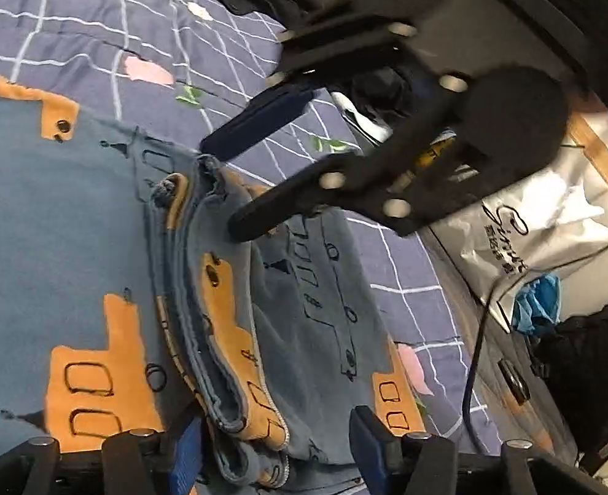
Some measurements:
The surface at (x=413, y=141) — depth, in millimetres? Roughly 161 millimetres from the viewpoint.
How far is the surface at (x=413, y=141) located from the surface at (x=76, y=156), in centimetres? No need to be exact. Roughly 14 centimetres.
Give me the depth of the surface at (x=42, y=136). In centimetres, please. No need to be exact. Around 17 centimetres.
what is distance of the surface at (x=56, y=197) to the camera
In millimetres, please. It's roughly 160 millimetres from the lens.
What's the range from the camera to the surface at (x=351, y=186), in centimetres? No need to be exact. Roughly 17 centimetres from the viewpoint.
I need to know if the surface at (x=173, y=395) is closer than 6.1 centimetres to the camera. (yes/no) No.
